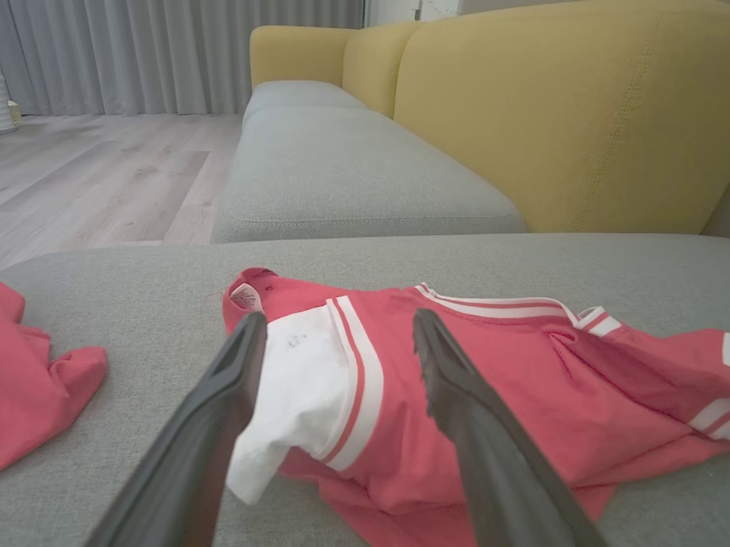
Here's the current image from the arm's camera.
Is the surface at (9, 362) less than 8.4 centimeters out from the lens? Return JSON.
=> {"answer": false}
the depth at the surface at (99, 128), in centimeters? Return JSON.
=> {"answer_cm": 264.5}
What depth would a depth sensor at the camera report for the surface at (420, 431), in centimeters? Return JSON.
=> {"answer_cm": 16.8}
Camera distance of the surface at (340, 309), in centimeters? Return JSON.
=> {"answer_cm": 25.6}
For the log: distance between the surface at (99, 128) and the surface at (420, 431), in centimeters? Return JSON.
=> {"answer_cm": 340.0}
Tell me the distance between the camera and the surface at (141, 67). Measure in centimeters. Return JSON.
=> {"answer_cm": 304.7}
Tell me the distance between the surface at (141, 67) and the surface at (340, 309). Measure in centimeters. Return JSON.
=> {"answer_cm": 381.4}
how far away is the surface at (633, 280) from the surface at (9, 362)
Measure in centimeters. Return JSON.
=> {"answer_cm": 51.7}
